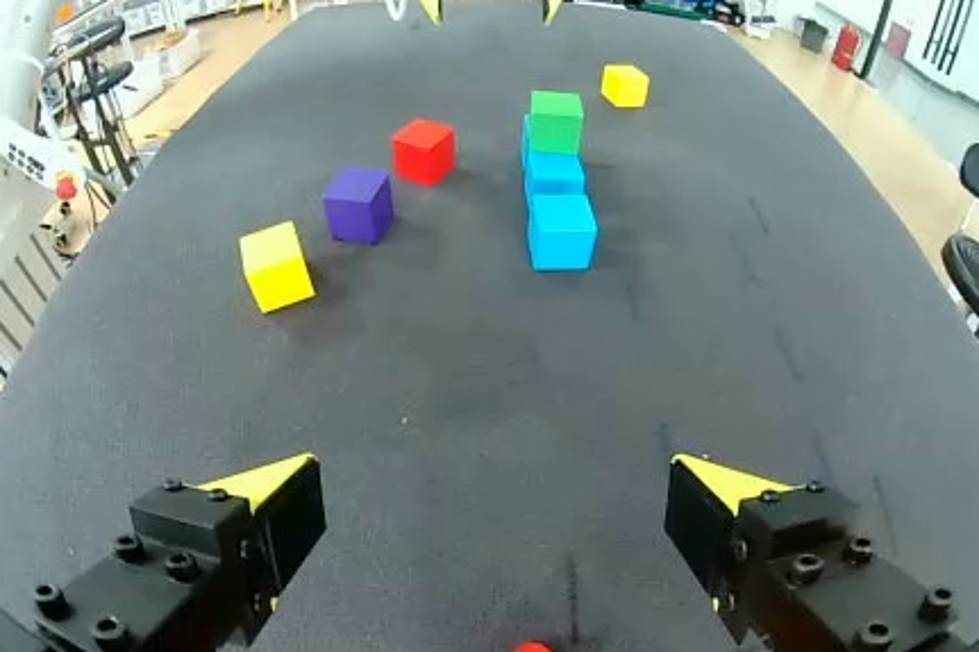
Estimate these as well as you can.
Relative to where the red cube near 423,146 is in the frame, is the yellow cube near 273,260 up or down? down
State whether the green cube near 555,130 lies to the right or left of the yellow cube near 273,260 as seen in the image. right
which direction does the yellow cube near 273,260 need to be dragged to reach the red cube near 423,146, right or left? right
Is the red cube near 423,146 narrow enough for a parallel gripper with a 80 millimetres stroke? Yes
